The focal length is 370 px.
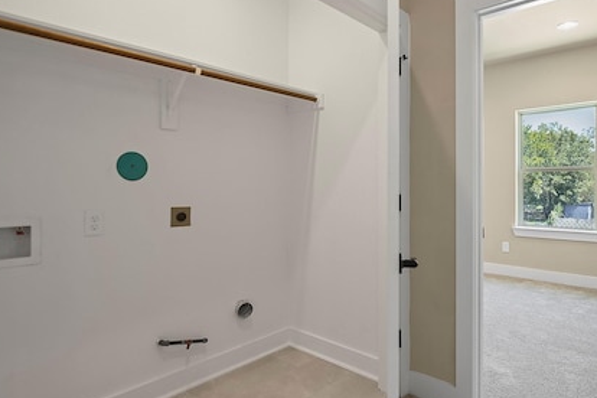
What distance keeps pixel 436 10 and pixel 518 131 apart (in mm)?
3274

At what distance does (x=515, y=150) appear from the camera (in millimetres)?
4396

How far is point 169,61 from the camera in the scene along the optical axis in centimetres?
193

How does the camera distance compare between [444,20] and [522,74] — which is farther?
[522,74]

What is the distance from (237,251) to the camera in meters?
2.55

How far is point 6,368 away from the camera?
1.80 meters

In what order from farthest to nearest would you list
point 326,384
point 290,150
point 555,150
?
point 555,150 > point 290,150 > point 326,384

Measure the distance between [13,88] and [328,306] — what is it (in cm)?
206

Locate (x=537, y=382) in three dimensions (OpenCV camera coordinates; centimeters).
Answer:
(145, 112, 205)

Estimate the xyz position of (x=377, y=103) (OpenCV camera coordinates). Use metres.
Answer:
(0.50, -0.60, 2.22)

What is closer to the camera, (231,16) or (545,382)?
(545,382)

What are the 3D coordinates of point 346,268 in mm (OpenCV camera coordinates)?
(342, 469, 2436)

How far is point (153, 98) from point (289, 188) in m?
1.09

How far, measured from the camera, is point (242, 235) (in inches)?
101

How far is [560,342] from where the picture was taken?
8.36 feet

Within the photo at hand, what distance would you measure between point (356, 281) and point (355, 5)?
162cm

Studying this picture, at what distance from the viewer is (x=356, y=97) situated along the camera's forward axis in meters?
2.34

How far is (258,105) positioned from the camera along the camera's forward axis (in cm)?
260

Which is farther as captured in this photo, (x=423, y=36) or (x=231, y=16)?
(x=231, y=16)

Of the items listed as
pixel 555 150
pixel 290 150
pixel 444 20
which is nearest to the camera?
pixel 444 20

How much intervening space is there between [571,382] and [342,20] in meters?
2.69

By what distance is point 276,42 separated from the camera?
8.89ft

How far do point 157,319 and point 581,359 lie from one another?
9.05ft
